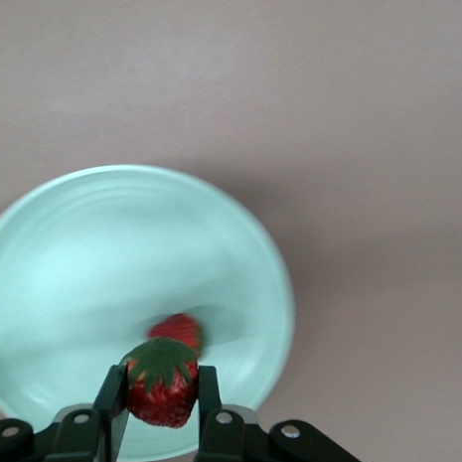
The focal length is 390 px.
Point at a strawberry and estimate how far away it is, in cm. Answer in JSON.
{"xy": [161, 365], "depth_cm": 14.8}
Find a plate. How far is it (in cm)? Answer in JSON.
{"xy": [106, 250], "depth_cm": 24.5}
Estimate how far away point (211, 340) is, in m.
0.264
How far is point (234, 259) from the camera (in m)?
0.247
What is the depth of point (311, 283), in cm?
26.3
